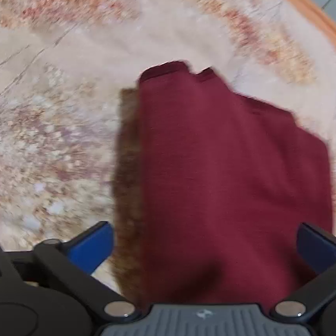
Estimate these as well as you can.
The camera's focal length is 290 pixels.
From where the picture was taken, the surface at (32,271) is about 8.5 cm away.
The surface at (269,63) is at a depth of 34.9 cm.
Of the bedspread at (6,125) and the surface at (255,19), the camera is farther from the surface at (255,19).
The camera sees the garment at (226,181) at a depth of 19.7 cm.
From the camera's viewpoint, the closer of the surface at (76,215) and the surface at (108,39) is the surface at (76,215).
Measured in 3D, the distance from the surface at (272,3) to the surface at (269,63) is 16.0 cm.
